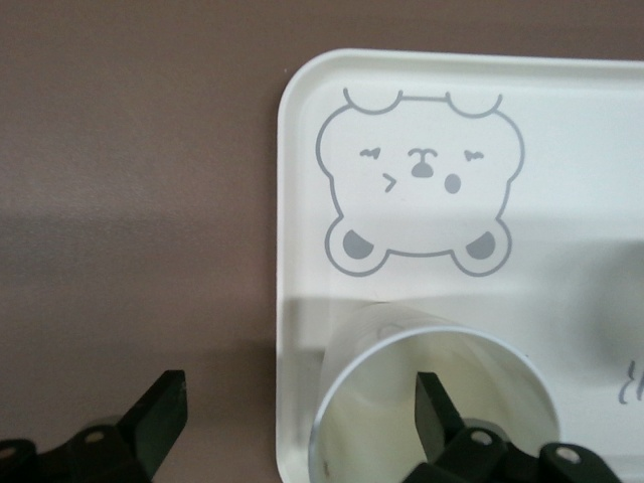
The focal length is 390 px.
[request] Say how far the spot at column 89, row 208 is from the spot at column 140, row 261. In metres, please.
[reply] ~0.034 m
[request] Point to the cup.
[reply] column 382, row 423
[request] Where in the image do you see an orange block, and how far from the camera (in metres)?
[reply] I can't see the orange block here.
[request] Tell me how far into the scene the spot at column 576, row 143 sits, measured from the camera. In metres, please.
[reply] ~0.192 m
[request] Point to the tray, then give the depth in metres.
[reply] column 564, row 201, 0.194 m
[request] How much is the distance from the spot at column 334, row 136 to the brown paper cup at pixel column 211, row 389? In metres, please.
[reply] I can't tell, because I don't see any brown paper cup.
